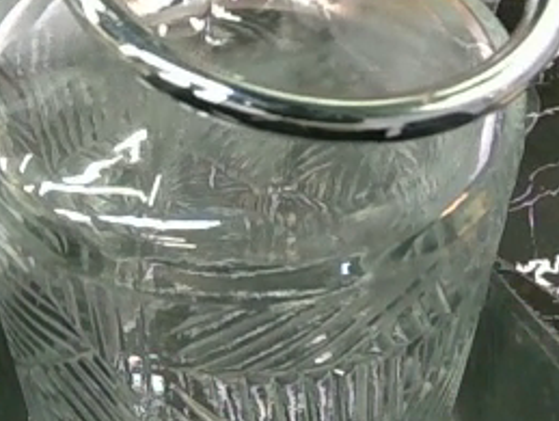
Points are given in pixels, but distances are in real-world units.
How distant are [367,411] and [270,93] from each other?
0.042 metres

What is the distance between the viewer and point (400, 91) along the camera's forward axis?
0.089m

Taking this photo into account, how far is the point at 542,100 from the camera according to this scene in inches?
19.31

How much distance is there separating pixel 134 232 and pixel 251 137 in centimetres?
1.6

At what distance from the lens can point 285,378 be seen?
0.313ft

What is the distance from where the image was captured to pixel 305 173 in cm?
8.9

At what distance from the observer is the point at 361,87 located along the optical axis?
0.090 m

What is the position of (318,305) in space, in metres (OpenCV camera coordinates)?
(0.004, 0.010, 0.089)

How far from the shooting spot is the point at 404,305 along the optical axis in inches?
3.74

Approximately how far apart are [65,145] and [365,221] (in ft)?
0.107

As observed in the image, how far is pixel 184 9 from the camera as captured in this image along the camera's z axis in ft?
0.297

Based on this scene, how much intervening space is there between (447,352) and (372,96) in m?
0.037

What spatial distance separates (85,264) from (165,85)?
0.066 feet

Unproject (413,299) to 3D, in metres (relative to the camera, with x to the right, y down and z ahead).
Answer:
(0.015, 0.010, 0.095)

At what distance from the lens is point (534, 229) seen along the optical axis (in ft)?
1.449

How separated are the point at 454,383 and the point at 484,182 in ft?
0.119

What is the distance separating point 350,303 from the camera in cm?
9.1

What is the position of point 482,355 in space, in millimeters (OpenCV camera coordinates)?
(27, 19, 114)
